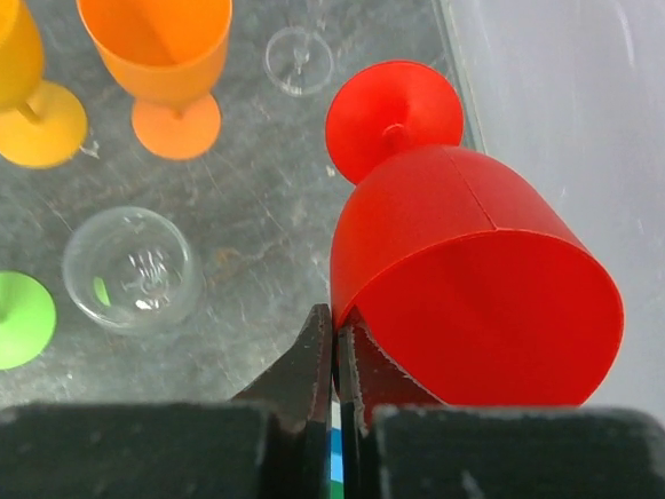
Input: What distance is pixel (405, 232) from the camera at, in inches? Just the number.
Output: 5
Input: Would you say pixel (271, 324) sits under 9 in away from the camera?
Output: no
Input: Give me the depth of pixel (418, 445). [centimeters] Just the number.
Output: 3
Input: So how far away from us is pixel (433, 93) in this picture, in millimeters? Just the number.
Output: 257
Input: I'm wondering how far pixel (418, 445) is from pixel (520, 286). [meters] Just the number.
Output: 0.14
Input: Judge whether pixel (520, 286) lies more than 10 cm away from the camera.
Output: yes
